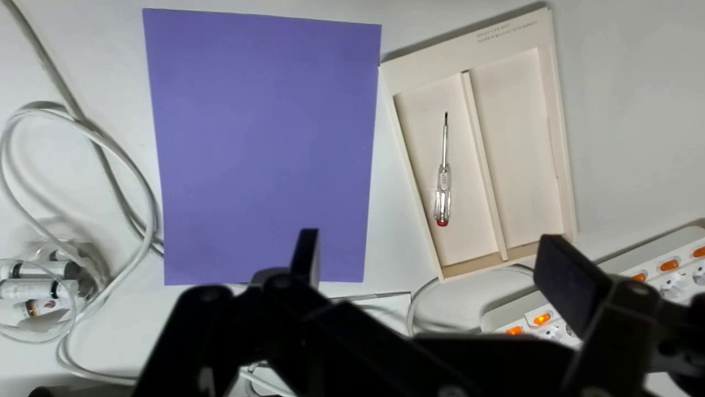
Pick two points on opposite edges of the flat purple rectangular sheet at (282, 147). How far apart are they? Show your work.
Real span ≈ 25.9 cm
Edges: (156, 147), (372, 147)
Apparent span = 372 - 156 = 216 px
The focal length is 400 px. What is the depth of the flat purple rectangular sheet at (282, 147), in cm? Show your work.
Distance from the camera = focal length × real span / apparent span = 400 × 25.9 / 216 = 48.0 cm
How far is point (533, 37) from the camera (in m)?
0.44
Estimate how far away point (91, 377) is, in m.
0.59
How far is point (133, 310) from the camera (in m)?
0.56
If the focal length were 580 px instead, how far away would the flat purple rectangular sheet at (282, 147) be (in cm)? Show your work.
Distance from the camera = focal length × real span / apparent span = 580 × 25.9 / 216 = 69.5 cm
